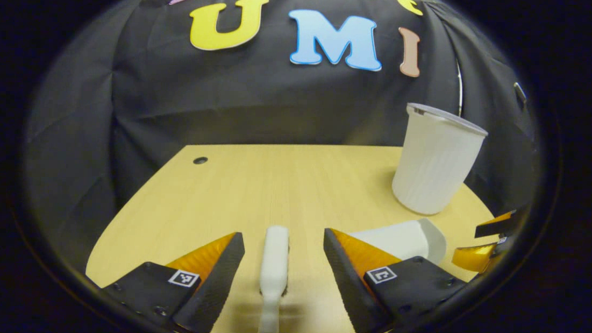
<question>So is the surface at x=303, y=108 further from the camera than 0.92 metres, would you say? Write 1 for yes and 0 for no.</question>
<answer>0</answer>
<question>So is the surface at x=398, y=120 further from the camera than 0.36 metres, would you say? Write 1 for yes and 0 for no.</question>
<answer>1</answer>
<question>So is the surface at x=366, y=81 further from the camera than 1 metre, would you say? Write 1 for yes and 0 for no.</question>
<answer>0</answer>
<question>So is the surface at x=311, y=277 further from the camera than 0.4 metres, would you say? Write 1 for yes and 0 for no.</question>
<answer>0</answer>
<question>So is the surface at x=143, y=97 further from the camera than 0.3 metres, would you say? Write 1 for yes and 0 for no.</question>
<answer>1</answer>
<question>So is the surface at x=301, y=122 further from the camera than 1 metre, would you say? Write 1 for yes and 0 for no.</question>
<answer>0</answer>
